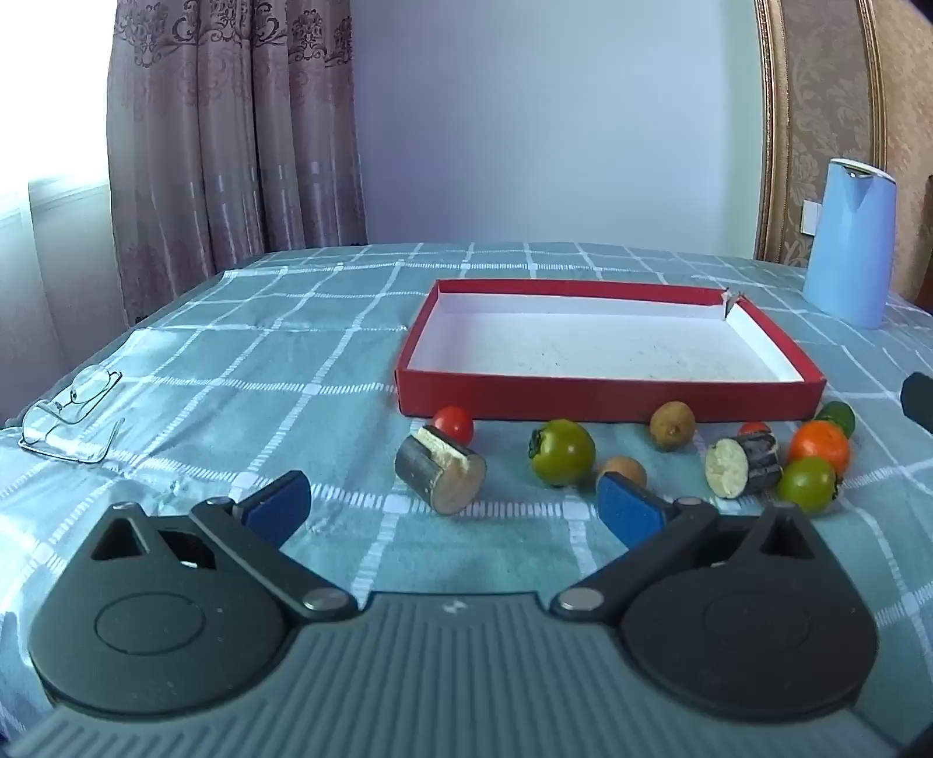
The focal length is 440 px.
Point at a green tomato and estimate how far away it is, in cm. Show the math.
Location: (561, 451)
Edge pixels: (543, 425), (579, 480)
Apparent span = √((579 − 543)² + (480 − 425)²) = 66 px
Physical span ≈ 3.4 cm
Distance from the camera = focal length × physical span / apparent span = 440 × 3.4 / 66 = 22.7 cm
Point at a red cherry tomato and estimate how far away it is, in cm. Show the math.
Location: (452, 419)
Edge pixels: (438, 411), (473, 434)
Apparent span = √((473 − 438)² + (434 − 411)²) = 42 px
Physical span ≈ 2.4 cm
Distance from the camera = focal length × physical span / apparent span = 440 × 2.4 / 42 = 25.1 cm
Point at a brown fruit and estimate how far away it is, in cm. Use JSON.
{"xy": [672, 427], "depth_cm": 22.9}
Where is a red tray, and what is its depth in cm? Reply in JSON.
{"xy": [497, 348], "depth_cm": 35.7}
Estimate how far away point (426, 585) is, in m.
0.164
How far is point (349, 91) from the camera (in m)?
1.167
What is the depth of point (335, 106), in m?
1.172
